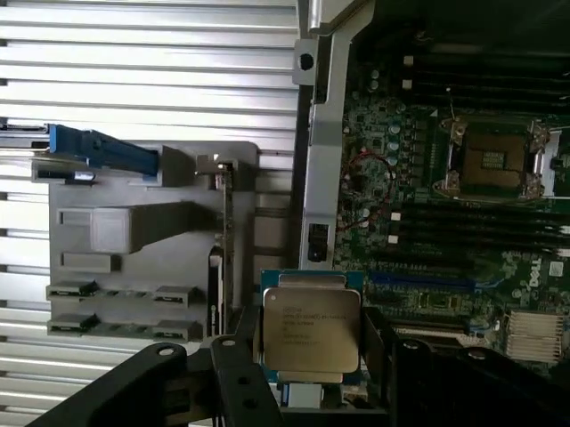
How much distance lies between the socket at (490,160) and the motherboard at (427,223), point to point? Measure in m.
0.080 meters.

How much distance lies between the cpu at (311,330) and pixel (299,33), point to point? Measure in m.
0.208 meters.

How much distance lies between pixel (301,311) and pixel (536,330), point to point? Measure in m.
0.300 meters.

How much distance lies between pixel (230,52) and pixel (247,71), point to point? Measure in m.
0.025 meters.

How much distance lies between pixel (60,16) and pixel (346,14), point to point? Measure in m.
0.323 meters.

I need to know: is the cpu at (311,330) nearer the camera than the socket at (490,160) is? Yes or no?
Yes.

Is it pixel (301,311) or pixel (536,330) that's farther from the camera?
Pixel (536,330).

